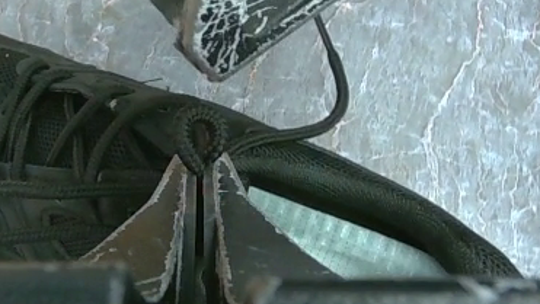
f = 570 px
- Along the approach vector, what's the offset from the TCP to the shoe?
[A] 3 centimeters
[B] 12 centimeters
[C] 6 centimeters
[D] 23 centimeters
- A
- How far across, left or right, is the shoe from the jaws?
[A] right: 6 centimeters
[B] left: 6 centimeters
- B
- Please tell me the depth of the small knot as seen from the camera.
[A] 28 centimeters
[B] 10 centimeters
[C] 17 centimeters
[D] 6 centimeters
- C
